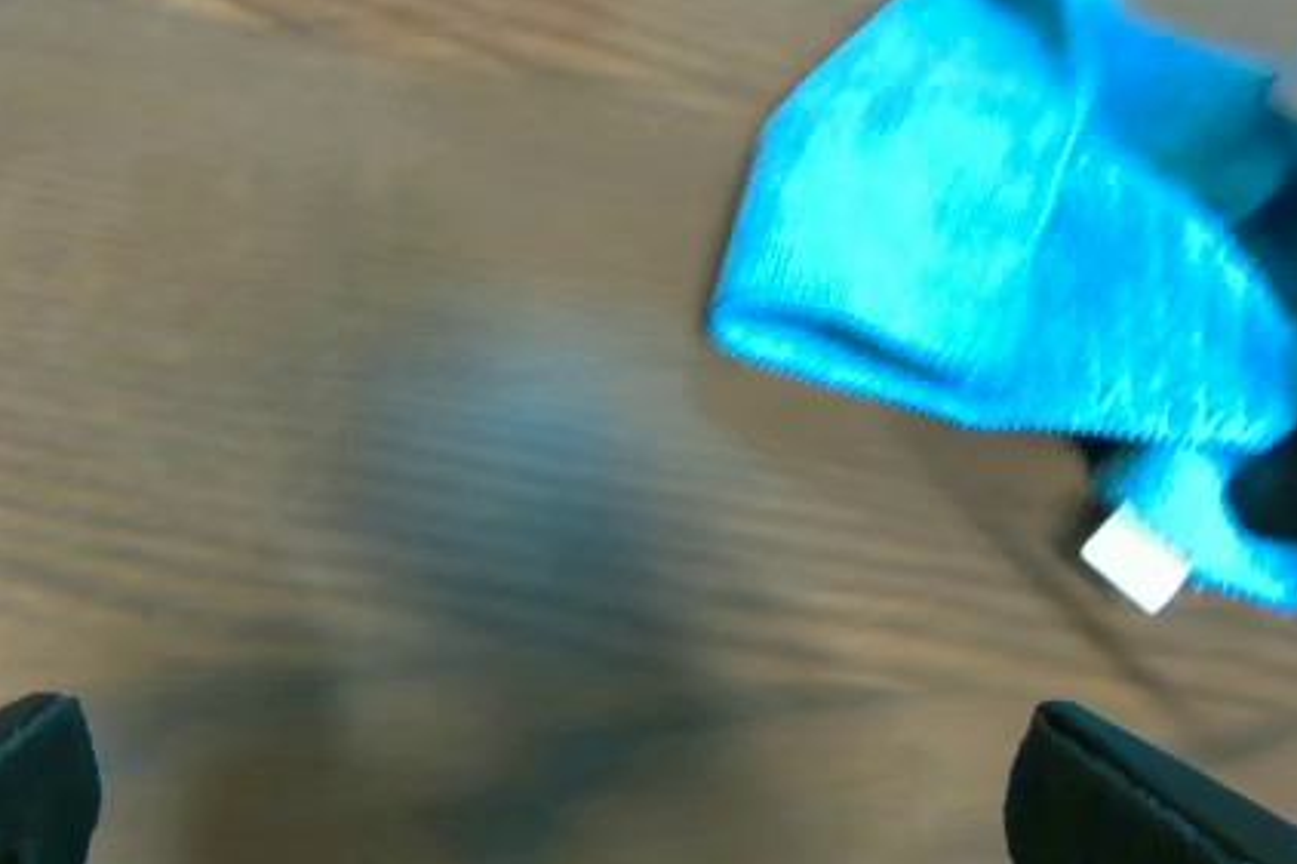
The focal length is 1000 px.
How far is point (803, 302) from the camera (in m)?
0.25
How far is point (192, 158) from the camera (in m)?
0.25
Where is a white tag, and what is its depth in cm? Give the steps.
Pixel: (1126, 551)
Opposite edges: (1102, 530), (1173, 597)
Span in the image = √((1173 − 1102)² + (597 − 530)²) = 98 px
Actual span ≈ 2.4 cm
Depth = focal length × actual span ÷ span in the image = 1000 × 2.4 ÷ 98 = 24.5 cm
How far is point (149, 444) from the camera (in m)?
0.21
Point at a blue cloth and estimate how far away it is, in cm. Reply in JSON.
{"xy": [1021, 253], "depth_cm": 26.4}
